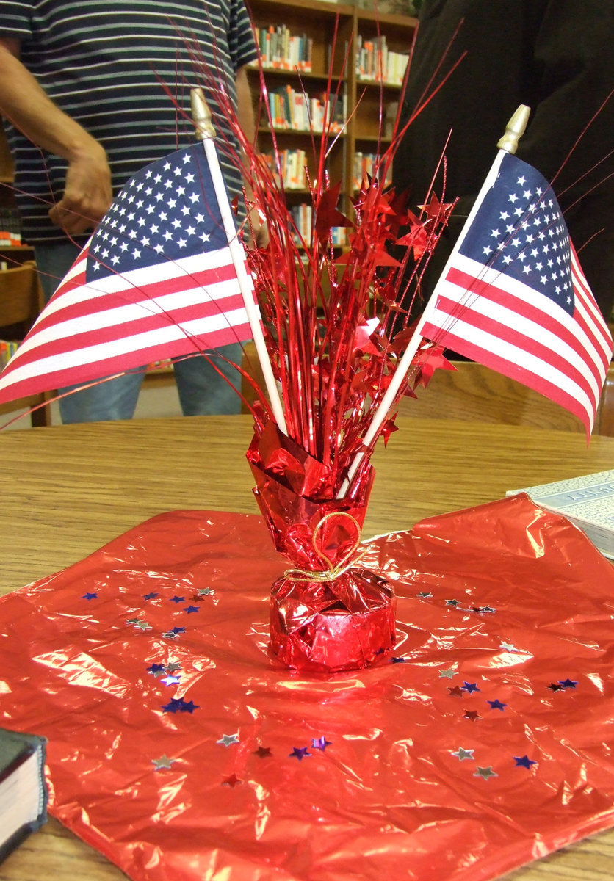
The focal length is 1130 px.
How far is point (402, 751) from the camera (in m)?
0.65
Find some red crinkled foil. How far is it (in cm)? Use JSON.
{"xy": [318, 549], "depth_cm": 69.3}
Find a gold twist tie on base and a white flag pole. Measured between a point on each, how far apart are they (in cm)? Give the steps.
Gold twist tie on base: pixel (330, 565), depth ≈ 70.3 cm
White flag pole: pixel (430, 307), depth ≈ 69.5 cm
Difference in the image plane ≈ 17.1 cm
Depth difference = 70.3 − 69.5 = 0.8 cm
Total distance = √(difference in the image plane² + depth difference²) = √(17.1² + 0.8²) = 17.1 cm
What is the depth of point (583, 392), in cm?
76.1
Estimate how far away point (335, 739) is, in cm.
65.4
